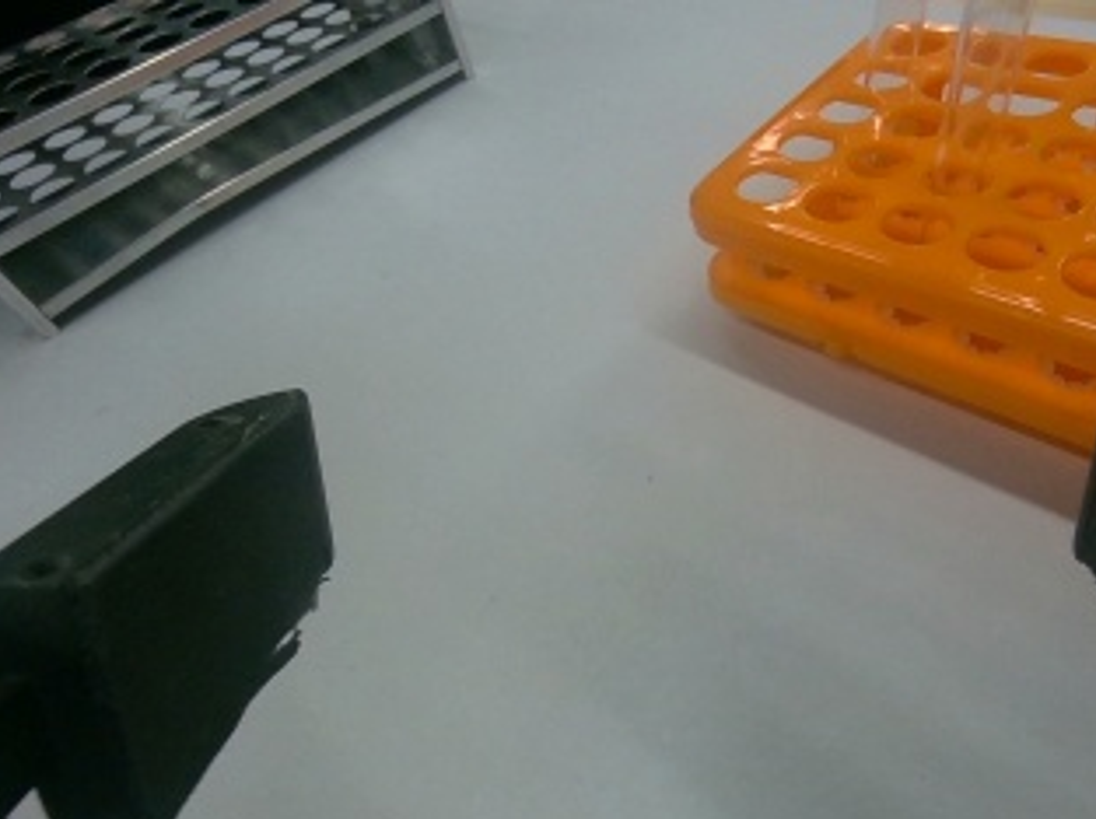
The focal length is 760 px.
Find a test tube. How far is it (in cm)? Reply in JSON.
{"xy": [961, 169], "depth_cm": 20.3}
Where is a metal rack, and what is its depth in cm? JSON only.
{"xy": [113, 127], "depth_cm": 32.5}
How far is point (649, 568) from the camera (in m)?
0.19
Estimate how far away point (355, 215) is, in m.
0.33
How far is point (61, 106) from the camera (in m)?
0.28
